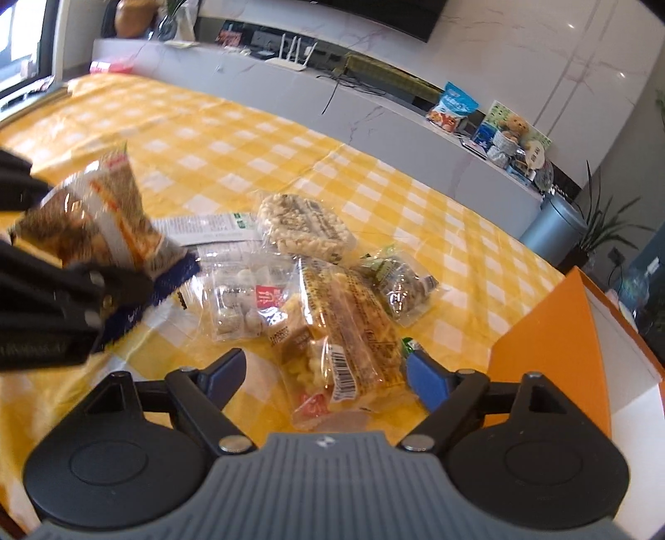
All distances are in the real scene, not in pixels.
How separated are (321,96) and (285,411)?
1470 mm

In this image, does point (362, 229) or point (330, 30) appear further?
point (330, 30)

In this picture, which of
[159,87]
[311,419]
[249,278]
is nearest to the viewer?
[311,419]

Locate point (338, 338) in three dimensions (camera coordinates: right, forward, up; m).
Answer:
(0.006, 0.163, -0.030)

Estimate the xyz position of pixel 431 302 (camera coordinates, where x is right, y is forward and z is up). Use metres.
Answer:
(0.098, 0.283, -0.020)

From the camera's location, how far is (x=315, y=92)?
129.1 cm

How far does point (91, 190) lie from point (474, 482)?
164mm

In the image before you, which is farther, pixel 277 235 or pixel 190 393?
pixel 277 235

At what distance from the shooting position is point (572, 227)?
42.17 inches

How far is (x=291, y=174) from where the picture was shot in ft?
1.157

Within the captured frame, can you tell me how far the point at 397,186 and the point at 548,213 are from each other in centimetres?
119.5

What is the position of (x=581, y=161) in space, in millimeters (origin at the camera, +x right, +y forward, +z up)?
(1428, 1223, 669)

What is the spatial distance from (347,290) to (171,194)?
7.76 inches

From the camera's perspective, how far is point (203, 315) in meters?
0.193

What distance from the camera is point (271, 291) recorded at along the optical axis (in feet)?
0.610

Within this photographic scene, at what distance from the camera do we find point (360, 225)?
32.7cm

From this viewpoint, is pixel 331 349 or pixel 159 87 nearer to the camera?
pixel 331 349

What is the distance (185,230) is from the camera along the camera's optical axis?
0.225 metres

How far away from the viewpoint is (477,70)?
117.4 centimetres

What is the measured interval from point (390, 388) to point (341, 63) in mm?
1704

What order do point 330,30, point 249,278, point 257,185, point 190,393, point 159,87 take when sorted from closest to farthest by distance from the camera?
point 190,393
point 249,278
point 257,185
point 159,87
point 330,30

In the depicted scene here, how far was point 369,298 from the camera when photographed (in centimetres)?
20.7

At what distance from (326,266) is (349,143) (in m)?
1.390
